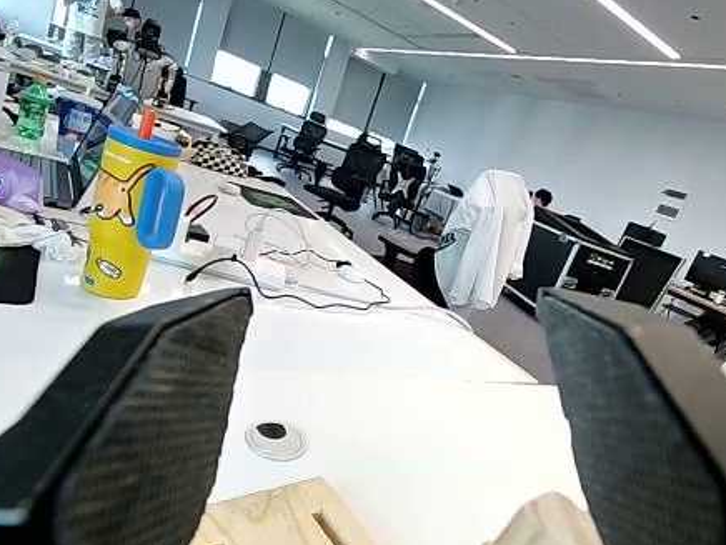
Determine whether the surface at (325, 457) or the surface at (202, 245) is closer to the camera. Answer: The surface at (325, 457).
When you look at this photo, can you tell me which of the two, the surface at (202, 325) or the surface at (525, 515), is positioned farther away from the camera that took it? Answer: The surface at (525, 515).
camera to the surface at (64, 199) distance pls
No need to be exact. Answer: 961 millimetres.
